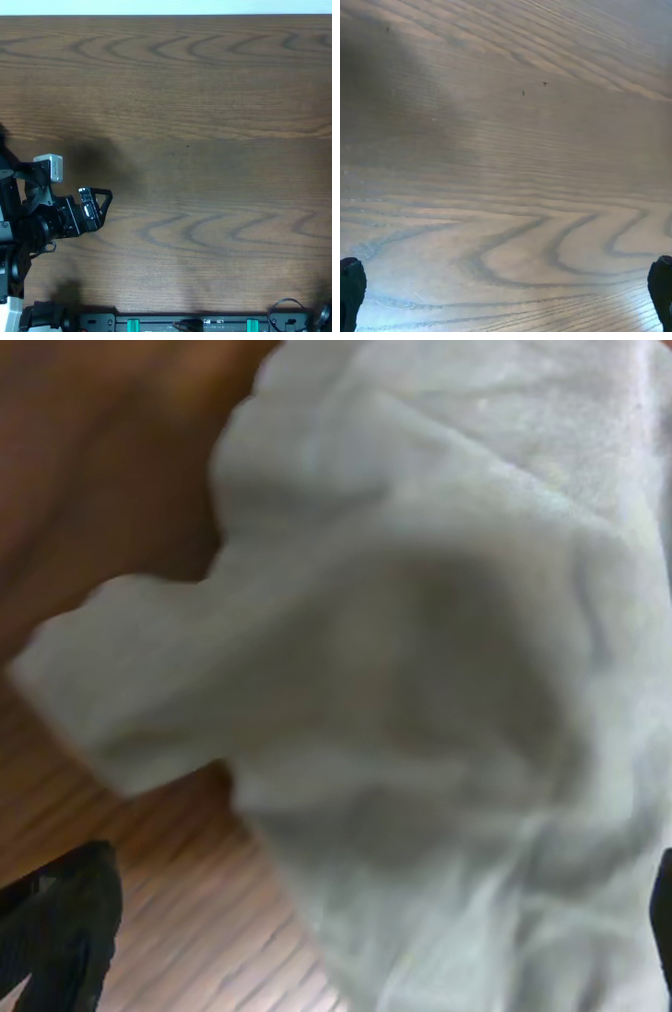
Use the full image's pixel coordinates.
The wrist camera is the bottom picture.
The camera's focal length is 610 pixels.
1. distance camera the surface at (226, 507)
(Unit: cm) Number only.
10.8
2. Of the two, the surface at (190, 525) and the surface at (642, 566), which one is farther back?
surface at (190, 525)
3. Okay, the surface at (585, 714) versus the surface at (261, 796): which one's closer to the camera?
surface at (585, 714)
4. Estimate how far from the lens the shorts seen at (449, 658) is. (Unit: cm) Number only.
10.4
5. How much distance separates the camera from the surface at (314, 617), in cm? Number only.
10.3
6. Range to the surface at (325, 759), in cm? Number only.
11.7
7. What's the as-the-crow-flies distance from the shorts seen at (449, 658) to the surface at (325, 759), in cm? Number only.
3.2
